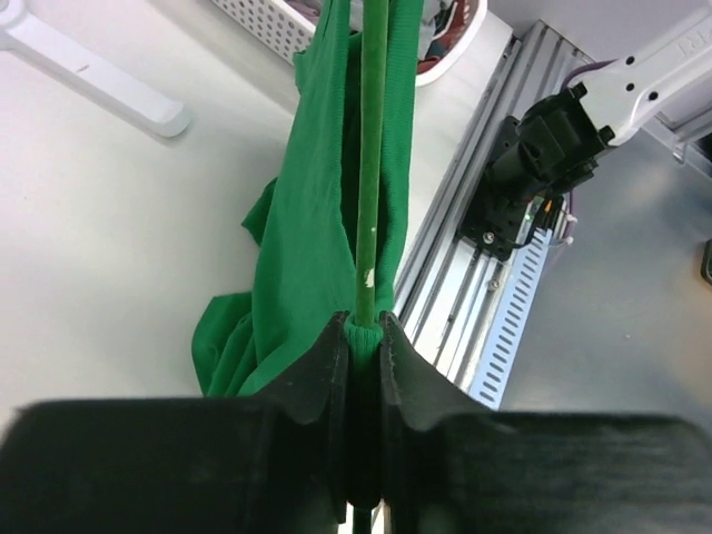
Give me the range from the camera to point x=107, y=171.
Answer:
378 millimetres
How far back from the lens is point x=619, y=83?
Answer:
363 millimetres
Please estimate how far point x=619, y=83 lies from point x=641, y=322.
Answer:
325 millimetres
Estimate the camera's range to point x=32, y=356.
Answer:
323 millimetres
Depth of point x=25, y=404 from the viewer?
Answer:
314 millimetres
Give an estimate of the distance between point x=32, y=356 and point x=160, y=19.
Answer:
341 millimetres
